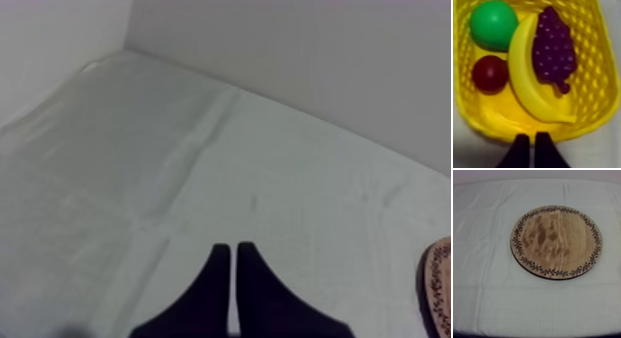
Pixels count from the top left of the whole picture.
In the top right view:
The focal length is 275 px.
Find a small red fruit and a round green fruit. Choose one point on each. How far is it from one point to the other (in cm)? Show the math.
Small red fruit: at (491, 73), depth ≈ 32.3 cm
Round green fruit: at (494, 25), depth ≈ 33.2 cm
Difference in the image plane ≈ 6.1 cm
Depth difference = 33.2 - 32.3 = 0.9 cm
Straight-line distance = sqrt(difference in the image plane^2 + depth difference^2) = sqrt(6.1^2 + 0.9^2) = 6.2 cm
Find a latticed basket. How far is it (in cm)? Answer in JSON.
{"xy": [609, 88], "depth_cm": 31.2}
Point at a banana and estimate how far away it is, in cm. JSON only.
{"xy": [527, 81], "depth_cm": 33.6}
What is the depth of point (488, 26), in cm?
33.2
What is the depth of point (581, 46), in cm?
36.2
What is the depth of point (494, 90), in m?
0.331
